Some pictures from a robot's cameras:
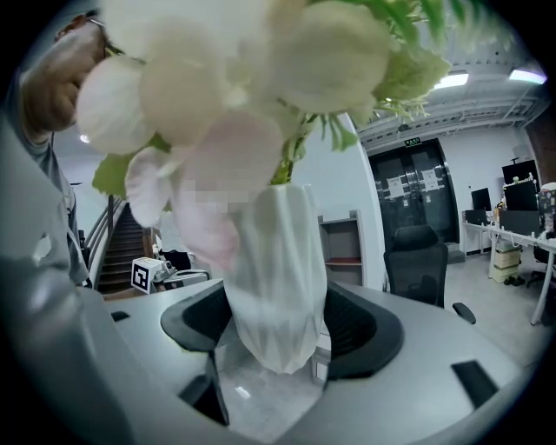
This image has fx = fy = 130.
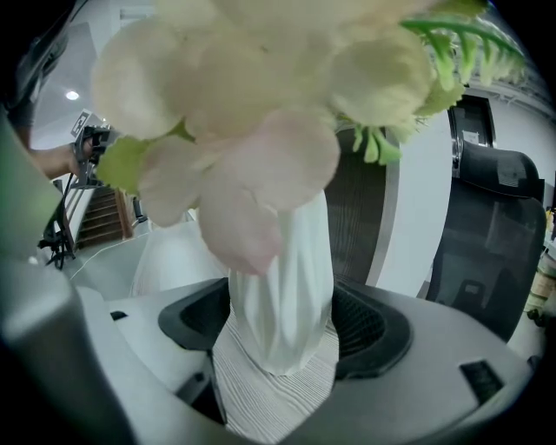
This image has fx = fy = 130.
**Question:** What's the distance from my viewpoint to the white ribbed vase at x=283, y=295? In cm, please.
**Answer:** approximately 6.6 cm

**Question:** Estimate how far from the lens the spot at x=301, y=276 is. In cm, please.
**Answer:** approximately 6.7 cm

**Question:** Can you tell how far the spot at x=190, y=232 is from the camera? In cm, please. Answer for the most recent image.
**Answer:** approximately 63.2 cm

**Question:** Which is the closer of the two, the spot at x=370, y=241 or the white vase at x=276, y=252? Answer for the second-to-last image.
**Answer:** the white vase at x=276, y=252

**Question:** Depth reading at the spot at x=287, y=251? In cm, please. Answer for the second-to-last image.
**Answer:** approximately 7.8 cm

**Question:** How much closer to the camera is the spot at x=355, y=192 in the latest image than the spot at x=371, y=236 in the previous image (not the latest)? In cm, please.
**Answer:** 52.0 cm

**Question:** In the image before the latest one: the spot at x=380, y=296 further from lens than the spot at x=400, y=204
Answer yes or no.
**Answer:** no

